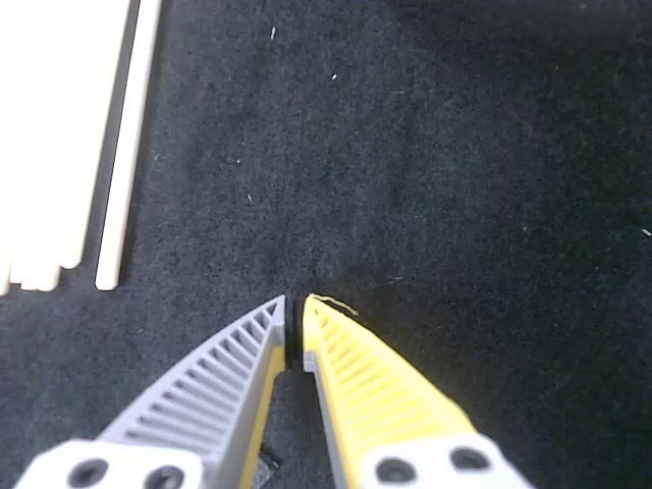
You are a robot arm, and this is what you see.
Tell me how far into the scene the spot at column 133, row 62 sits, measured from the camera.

approximately 143 mm

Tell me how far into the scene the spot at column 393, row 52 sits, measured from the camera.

approximately 144 mm

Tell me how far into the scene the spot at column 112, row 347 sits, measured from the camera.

approximately 137 mm

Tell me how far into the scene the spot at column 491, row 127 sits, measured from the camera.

approximately 141 mm

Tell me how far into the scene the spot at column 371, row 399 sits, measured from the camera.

approximately 91 mm

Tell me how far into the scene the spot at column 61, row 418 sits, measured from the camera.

approximately 136 mm

